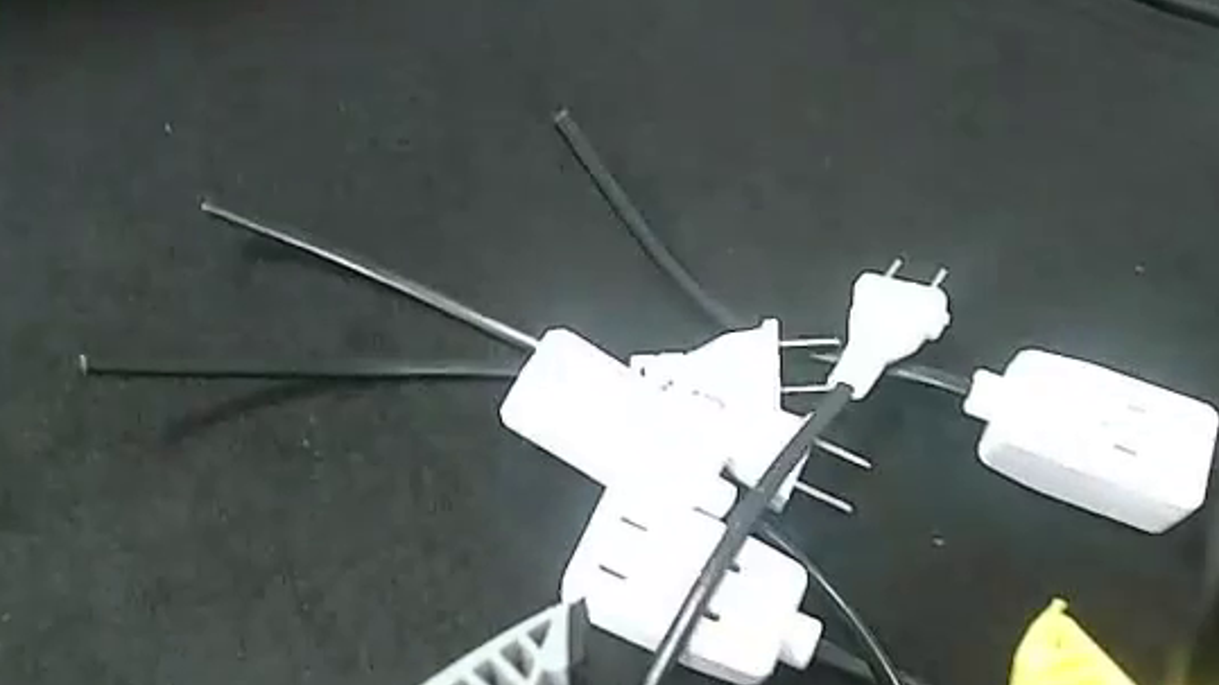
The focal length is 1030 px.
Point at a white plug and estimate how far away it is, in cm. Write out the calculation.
Pixel: (1086, 435)
Opposite edges: (1066, 501), (1112, 370)
Size in pixels = √((1112 − 1066)² + (501 − 370)²) = 139 px
Real size ≈ 3.3 cm
Distance = focal length × real size ÷ size in pixels = 1030 × 3.3 ÷ 139 = 24.5 cm
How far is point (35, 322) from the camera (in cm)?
25.8
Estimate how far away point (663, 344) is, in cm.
26.7
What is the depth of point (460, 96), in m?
0.29
